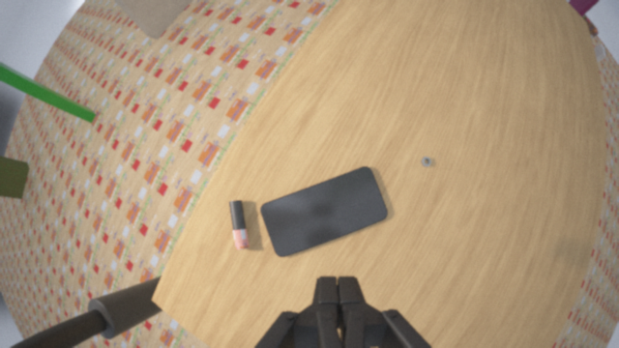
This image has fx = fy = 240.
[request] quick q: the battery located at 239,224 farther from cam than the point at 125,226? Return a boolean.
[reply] False
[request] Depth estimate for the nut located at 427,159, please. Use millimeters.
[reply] The depth is 313 mm.
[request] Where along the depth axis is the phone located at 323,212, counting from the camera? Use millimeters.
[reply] Around 307 mm.
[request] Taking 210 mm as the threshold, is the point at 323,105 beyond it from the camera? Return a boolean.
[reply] True
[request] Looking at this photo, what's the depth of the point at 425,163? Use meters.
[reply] That's 0.310 m.
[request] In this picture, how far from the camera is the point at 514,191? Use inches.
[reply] 11.8 in, roughly.
